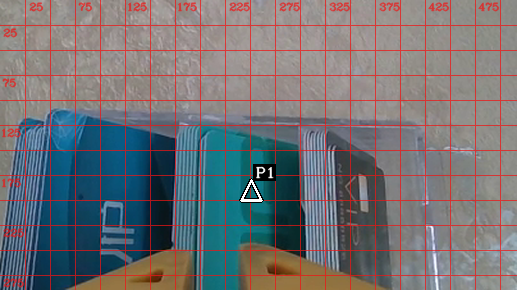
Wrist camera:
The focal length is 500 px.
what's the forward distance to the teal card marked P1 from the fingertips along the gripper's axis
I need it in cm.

about 4.3 cm

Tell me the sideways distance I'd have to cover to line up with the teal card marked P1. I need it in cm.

right by 1.1 cm

